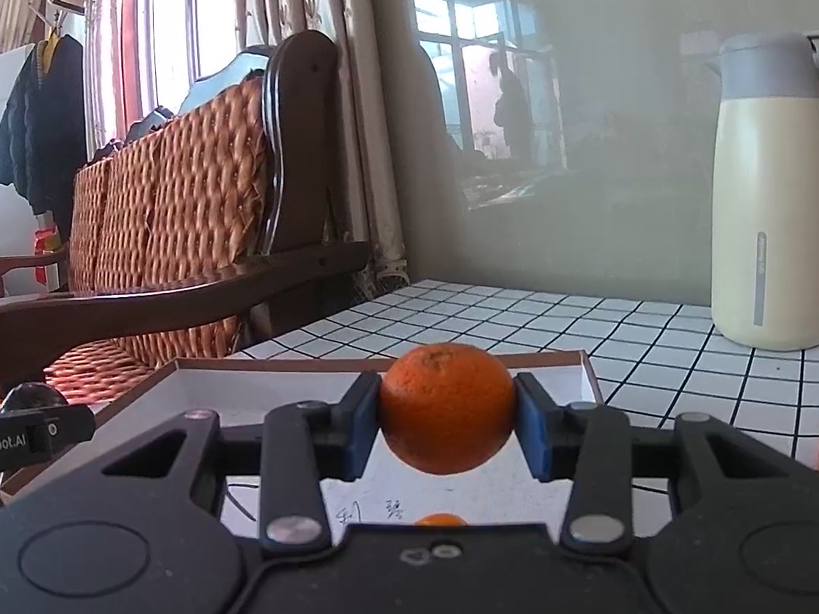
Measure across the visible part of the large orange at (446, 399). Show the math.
Real size ≈ 3.3 cm
Edges: (446, 344), (446, 473)
Apparent size = 473 − 344 = 129 px
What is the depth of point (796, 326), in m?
0.36
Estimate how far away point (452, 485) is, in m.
0.28
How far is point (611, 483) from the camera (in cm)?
6.7
